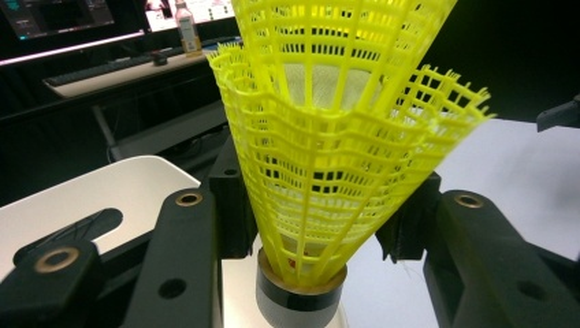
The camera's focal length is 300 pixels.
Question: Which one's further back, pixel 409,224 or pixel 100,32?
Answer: pixel 100,32

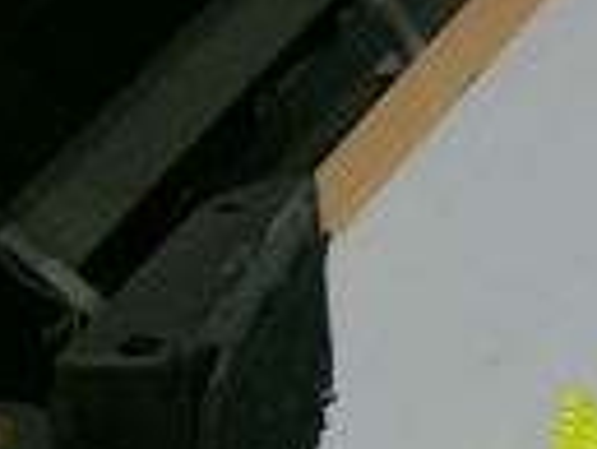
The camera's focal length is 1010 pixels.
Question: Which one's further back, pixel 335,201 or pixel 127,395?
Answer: pixel 335,201

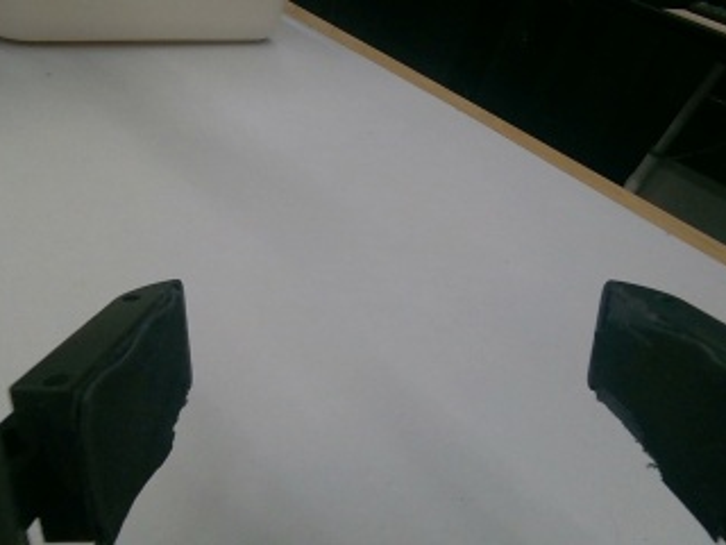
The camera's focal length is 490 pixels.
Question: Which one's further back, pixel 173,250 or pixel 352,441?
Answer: pixel 173,250

